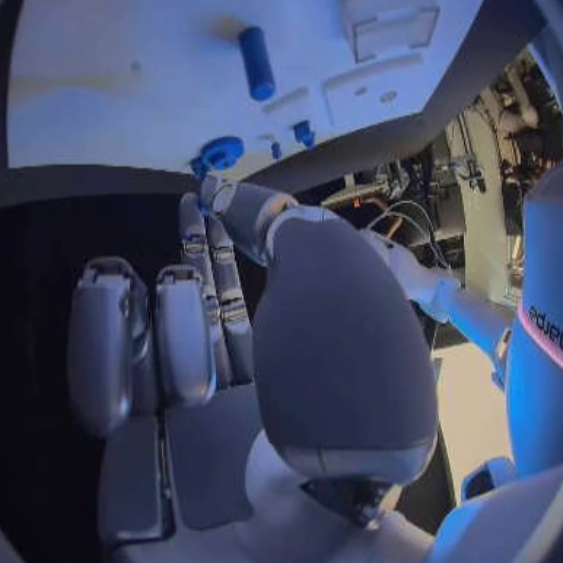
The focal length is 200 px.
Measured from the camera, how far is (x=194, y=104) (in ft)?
0.441

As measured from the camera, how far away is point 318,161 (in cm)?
42.7

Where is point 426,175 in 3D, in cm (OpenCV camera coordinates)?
(54.2, -30.0, 57.5)

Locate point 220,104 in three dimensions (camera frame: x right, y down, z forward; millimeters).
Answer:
(-55, -134, 150)

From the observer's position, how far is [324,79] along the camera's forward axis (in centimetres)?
15.2

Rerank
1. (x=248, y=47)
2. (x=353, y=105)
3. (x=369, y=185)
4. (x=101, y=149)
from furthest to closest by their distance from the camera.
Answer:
(x=369, y=185)
(x=353, y=105)
(x=101, y=149)
(x=248, y=47)

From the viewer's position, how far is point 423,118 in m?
0.273

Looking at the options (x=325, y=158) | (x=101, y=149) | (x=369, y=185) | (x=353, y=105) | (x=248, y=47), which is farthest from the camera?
(x=369, y=185)

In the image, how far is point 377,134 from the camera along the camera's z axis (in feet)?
1.087

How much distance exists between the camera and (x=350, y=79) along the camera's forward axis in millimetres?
151

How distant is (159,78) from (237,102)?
0.084m

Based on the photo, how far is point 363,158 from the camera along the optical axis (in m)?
0.485

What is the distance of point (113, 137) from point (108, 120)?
2.9 cm

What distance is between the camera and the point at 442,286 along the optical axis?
16.81 inches

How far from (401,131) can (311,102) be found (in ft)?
0.941

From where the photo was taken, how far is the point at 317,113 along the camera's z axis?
209 mm

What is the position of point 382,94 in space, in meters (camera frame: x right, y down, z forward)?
(0.128, -0.179, 0.179)

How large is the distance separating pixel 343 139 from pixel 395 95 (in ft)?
0.473

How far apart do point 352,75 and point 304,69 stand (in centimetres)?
5.5

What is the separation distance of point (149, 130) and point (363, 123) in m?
0.302

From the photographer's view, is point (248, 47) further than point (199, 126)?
No

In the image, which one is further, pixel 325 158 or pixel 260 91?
pixel 325 158
